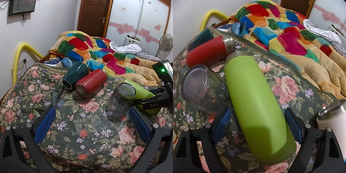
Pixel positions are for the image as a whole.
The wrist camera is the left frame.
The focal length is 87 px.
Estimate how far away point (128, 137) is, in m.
0.188
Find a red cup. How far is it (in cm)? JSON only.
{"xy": [92, 83], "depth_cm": 26.1}
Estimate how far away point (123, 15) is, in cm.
147.7
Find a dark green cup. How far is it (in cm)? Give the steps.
Pixel: (75, 74)
Opposite edges: (64, 86), (84, 64)
Span in pixels = √((84 − 64)² + (86 − 64)²) = 30 px
Actual span ≈ 10.0 cm
Distance from the camera = focal length × actual span ÷ span in pixels = 87 × 10.0 ÷ 30 = 29.0 cm
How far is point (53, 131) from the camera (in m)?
0.181
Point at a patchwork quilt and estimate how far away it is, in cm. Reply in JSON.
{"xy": [99, 52], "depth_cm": 80.1}
